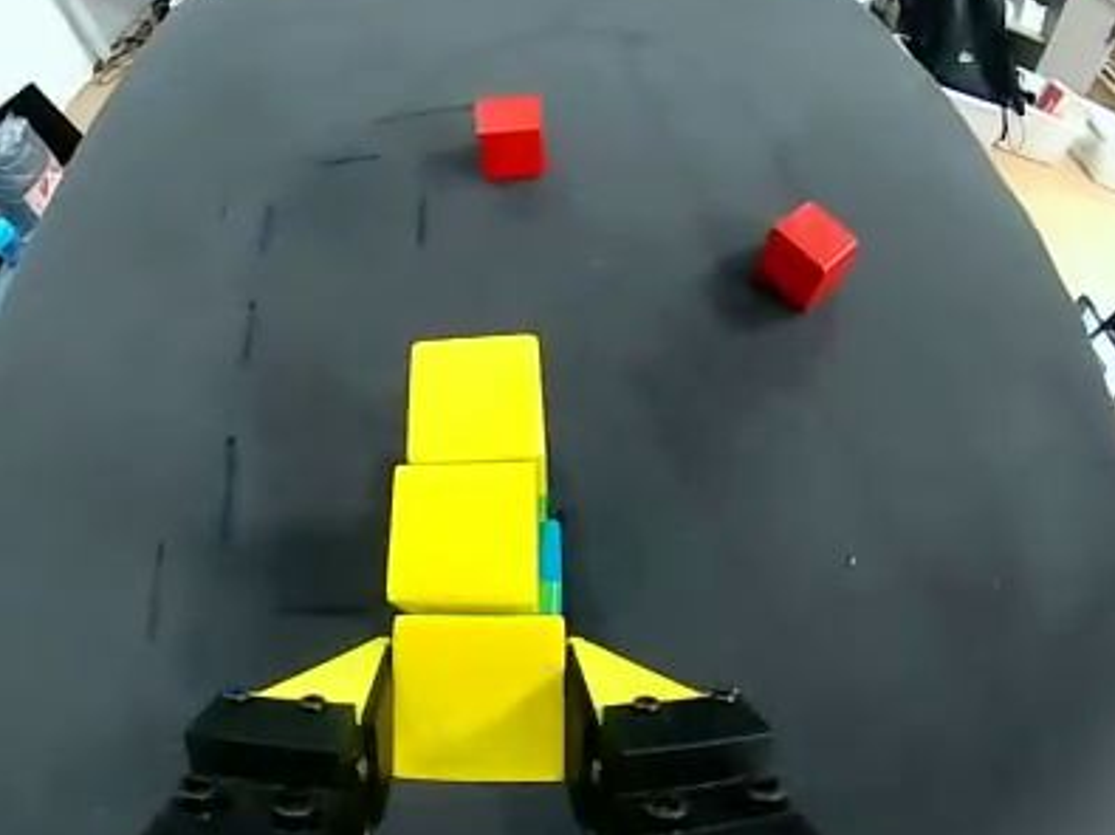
Which would be the incorrect pick if the instruction was 'take the one on the right in this view', the red cube @ column 808, row 252 or the end yellow cube @ column 478, row 387?
the end yellow cube
If I crop a thin strip at a time from the left side, which of the end yellow cube @ column 478, row 387 or the red cube @ column 808, row 252 stays in the picture longer?
the red cube
Suppose the image is a map with north at the top. Is the red cube @ column 808, row 252 north of the end yellow cube @ column 478, row 387?
yes
